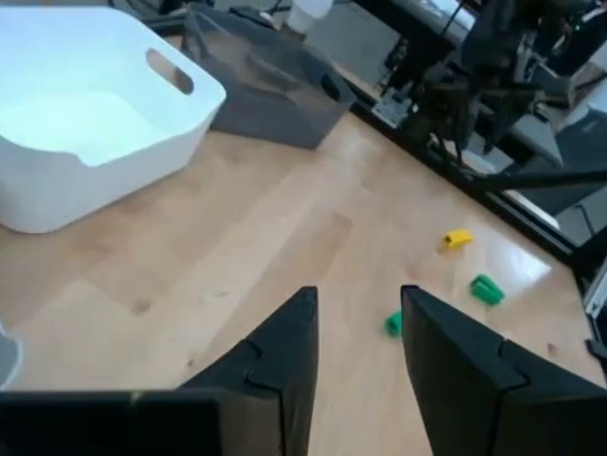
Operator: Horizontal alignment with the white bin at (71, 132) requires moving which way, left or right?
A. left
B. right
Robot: A
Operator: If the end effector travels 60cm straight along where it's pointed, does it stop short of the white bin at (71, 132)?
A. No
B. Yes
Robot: A
